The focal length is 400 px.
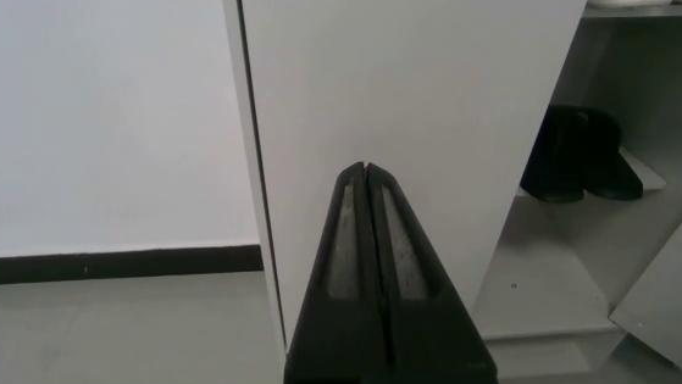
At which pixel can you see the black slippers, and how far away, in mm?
(578,152), 503 mm

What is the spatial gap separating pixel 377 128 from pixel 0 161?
0.621 metres

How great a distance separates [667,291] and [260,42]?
55.2cm

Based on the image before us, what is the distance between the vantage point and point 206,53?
1.721ft

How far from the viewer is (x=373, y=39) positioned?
26.3cm

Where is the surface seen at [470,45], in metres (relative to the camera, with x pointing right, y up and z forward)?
(0.089, 0.101, 0.276)

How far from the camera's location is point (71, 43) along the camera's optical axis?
503 millimetres

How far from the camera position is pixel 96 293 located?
0.732m

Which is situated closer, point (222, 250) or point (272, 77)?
point (272, 77)

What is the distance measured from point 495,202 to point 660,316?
1.059ft

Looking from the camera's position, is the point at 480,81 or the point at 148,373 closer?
the point at 480,81

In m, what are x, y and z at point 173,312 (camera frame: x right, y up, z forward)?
(-0.303, -0.218, 0.710)

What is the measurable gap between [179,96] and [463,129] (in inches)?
16.22

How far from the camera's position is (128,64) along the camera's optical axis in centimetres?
52.5

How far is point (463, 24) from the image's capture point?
0.874 ft

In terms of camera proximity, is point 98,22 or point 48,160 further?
point 48,160

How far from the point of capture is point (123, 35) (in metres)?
0.503

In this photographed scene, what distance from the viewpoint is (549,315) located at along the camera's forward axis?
578 millimetres
